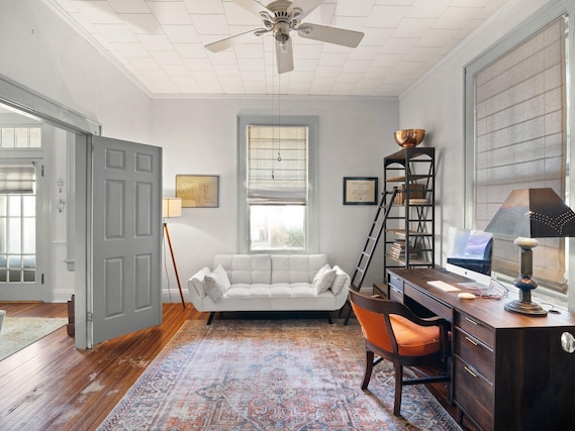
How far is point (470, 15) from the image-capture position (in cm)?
286

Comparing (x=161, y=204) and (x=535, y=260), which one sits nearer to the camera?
(x=535, y=260)

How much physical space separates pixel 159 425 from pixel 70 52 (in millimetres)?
3083

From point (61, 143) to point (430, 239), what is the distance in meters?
5.13

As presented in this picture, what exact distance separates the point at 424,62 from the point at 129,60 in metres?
3.26

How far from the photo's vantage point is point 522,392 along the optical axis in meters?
1.73

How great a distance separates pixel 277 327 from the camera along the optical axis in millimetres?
3895

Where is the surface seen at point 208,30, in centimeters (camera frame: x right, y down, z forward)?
(-71, -167, 305)

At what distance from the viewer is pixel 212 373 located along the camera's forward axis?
2.80 metres

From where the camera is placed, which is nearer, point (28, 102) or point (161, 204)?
point (28, 102)

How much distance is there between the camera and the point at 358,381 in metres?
2.68

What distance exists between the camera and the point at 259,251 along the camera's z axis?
490 centimetres

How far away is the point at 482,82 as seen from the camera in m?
3.00

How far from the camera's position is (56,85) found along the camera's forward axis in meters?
2.77

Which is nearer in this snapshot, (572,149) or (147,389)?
(572,149)

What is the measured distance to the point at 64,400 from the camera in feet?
7.82

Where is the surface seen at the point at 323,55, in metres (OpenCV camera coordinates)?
(0.38, -1.69, 3.56)

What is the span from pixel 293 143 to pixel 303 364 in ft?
9.97

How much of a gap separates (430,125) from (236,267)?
300 centimetres

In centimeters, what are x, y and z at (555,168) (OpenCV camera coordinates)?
(172, -31, 220)

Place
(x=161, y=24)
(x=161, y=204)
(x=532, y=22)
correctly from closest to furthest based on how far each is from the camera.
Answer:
(x=532, y=22), (x=161, y=24), (x=161, y=204)

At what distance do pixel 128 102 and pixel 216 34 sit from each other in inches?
64.5

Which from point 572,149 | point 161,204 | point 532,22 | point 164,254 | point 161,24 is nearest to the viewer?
point 572,149
